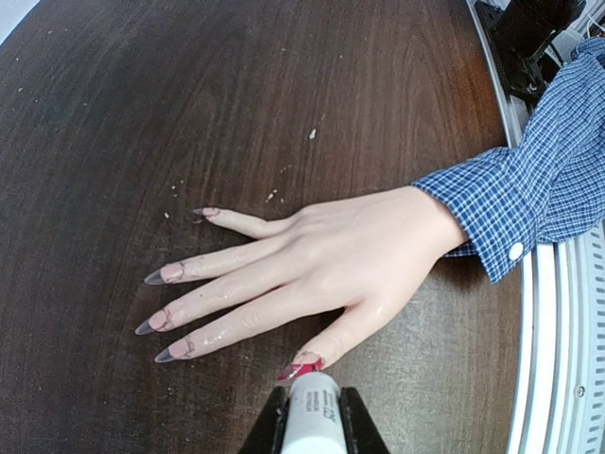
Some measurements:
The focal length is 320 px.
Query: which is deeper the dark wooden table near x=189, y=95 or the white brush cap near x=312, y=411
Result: The dark wooden table.
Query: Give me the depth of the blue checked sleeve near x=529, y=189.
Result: 7.1 inches.
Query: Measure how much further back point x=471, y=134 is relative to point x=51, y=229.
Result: 2.3 inches.
